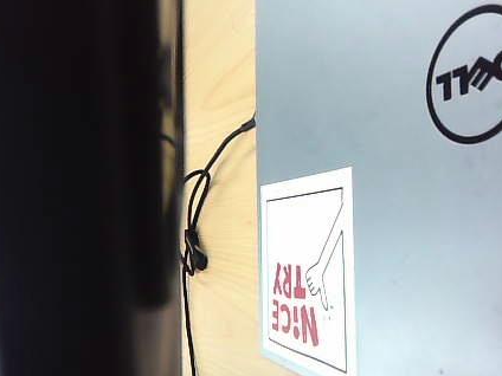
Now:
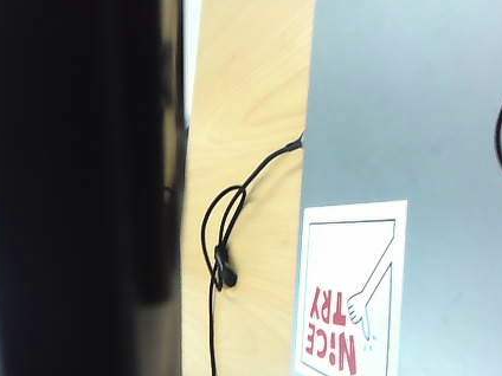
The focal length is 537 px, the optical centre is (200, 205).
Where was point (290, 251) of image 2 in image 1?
[255, 231]
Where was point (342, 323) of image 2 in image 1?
[303, 296]
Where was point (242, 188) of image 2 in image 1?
[204, 172]
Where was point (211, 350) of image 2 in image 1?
[188, 335]
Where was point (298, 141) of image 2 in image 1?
[252, 120]
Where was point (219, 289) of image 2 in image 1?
[191, 273]
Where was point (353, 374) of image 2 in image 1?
[316, 345]
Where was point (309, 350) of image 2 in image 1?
[275, 326]
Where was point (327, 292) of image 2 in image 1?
[287, 267]
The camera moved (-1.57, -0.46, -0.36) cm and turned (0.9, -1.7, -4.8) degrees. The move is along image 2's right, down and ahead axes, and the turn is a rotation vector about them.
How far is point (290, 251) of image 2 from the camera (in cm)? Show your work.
Same point in image 1: (255, 231)
Lens distortion: small
Without the rotation = (255, 231) rotated by (-0.9, 1.7, 4.8) degrees = (268, 245)
Disparity in x = 268 − 290 = -22 px
Pixels from centre = 268 − 200 = 68 px
Depth = (focal length × move right − pixels from centre × move ahead) ÷ disparity = (537 × (-1.57) − 68 × (-0.36)) ÷ (-22) = (-843.09 − (-24.48)) ÷ (-22) = -818.61 ÷ (-22) = 37.2 cm
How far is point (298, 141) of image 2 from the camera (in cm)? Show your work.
Same point in image 1: (252, 120)
Lens distortion: small
Without the rotation = (252, 120) rotated by (-0.9, 1.7, 4.8) degrees = (275, 134)
Disparity in x = 275 − 298 = -23 px
Pixels from centre = 275 − 200 = 75 px
Depth = (focal length × move right − pixels from centre × move ahead) ÷ disparity = (537 × (-1.57) − 75 × (-0.36)) ÷ (-23) = (-843.09 − (-27)) ÷ (-23) = -816.09 ÷ (-23) = 35.5 cm
